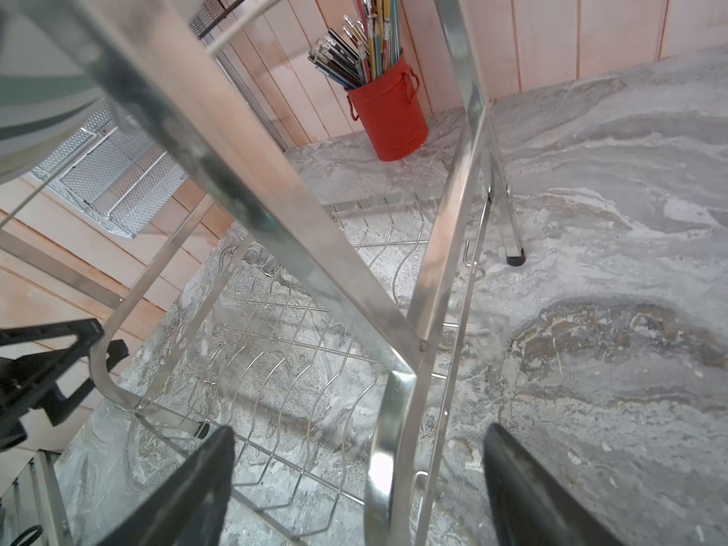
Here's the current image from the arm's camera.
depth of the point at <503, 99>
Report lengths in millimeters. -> 440 mm.
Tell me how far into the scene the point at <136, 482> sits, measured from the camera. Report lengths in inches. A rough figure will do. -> 14 in.
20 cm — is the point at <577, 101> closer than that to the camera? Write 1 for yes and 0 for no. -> 0
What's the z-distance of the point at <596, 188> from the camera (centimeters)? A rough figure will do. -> 29 cm.
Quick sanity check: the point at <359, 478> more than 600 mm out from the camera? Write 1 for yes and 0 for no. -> 0
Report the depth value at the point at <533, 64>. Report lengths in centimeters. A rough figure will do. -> 42 cm.
